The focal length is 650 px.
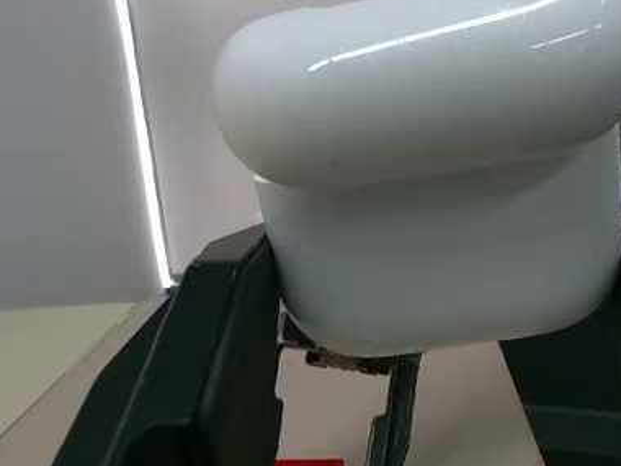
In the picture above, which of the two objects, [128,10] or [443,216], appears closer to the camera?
[443,216]

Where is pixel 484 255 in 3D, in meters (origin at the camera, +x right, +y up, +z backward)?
(0.023, -0.003, -0.085)

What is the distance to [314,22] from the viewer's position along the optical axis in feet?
0.246

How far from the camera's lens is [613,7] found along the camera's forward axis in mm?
67

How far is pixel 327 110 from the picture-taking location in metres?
0.072

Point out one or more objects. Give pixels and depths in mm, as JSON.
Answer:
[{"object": "case", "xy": [437, 161], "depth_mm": 75}]

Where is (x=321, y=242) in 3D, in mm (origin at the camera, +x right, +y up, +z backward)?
(2, -1, -87)

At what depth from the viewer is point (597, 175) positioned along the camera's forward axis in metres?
0.078

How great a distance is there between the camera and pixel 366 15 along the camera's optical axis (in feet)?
0.240

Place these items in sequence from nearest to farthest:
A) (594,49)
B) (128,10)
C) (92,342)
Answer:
(594,49) < (92,342) < (128,10)

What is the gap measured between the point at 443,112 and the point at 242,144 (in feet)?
0.079

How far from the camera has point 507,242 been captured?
83 mm

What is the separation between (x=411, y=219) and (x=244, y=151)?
0.023 metres

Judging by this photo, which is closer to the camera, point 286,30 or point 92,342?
point 286,30

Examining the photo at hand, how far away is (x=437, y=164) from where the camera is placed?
2.97 inches

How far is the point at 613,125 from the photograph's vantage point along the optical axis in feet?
0.238

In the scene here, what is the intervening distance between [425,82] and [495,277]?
0.030m
